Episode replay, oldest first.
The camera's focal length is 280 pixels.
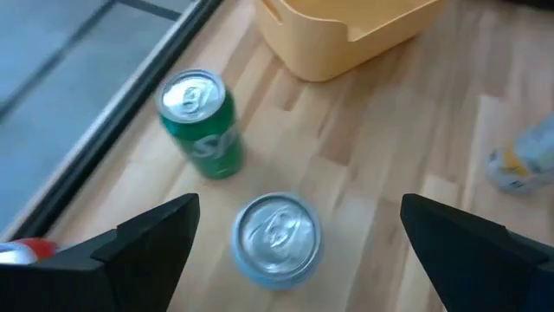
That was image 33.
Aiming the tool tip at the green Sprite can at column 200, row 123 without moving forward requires 2.8 in to the left and 0.2 in up.
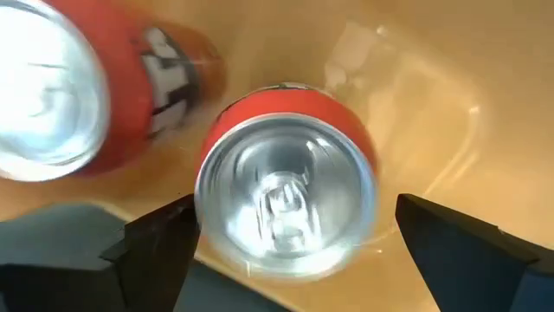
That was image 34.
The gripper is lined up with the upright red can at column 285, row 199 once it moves 0.3 in to the left and 0.6 in up.
